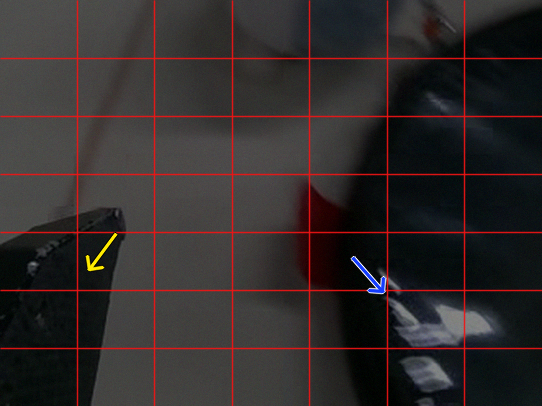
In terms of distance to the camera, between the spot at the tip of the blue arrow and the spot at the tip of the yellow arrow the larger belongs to the spot at the tip of the blue arrow.
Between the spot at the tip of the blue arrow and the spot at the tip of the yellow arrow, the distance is 0.078 metres.
